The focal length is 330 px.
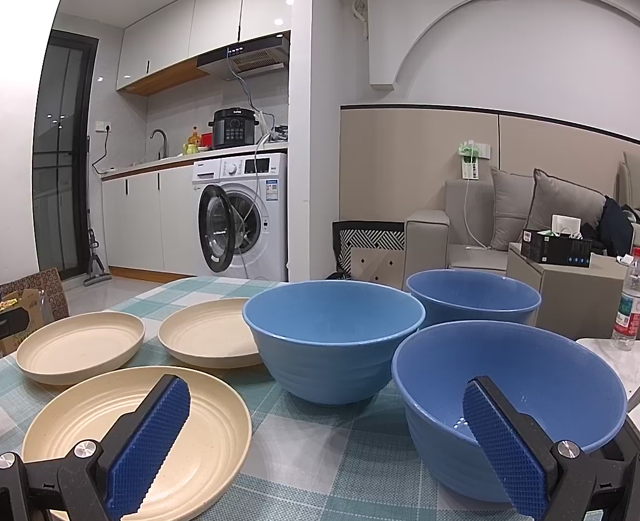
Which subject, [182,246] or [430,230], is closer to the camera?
[430,230]

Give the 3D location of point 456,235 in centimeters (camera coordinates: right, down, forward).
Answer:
(80.8, -16.1, 186.2)

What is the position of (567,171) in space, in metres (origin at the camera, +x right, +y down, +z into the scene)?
(1.578, -0.608, 1.643)

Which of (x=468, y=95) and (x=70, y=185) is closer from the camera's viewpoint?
(x=468, y=95)

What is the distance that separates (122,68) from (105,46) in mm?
307

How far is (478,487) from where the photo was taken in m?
0.132

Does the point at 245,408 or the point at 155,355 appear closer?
the point at 245,408

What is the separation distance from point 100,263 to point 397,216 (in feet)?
8.006

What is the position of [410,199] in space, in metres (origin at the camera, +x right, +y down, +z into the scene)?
(0.577, -0.396, 2.067)

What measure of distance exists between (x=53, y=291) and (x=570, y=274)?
229.9 centimetres

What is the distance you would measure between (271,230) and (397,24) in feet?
5.420

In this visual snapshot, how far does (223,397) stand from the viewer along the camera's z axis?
263 mm

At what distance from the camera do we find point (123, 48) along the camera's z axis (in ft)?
7.358

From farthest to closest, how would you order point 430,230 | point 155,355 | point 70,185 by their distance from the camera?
point 70,185
point 430,230
point 155,355

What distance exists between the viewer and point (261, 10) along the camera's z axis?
1.771 meters

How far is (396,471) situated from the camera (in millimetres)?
203

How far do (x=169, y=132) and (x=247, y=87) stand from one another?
895 mm

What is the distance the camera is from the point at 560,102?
1583 mm

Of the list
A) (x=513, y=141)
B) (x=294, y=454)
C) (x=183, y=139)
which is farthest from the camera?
(x=183, y=139)

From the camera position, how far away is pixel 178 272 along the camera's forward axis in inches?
88.42

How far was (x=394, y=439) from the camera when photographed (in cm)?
23.9

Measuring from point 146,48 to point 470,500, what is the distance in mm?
3251

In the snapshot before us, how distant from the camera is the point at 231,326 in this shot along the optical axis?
0.469 metres
